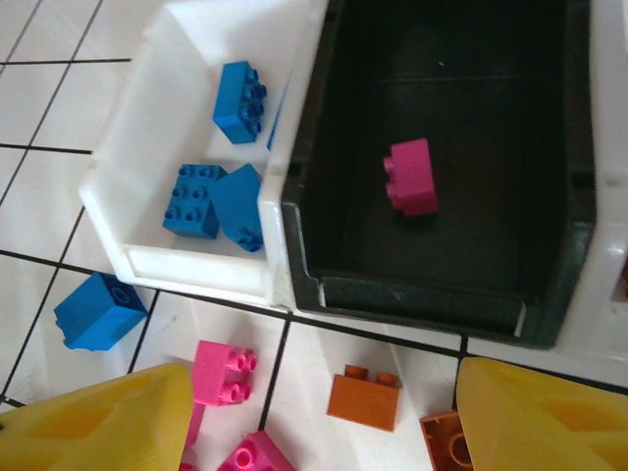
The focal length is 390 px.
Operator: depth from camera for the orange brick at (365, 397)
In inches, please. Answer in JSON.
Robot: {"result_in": 7.1}
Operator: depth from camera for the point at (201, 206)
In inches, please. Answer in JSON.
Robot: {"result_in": 10.0}
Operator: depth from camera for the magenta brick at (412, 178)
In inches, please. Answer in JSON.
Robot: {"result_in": 8.1}
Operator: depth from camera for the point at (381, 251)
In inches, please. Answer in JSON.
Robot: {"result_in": 9.0}
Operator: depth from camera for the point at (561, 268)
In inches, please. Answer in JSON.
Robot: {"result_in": 5.7}
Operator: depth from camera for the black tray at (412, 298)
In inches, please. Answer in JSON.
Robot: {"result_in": 7.1}
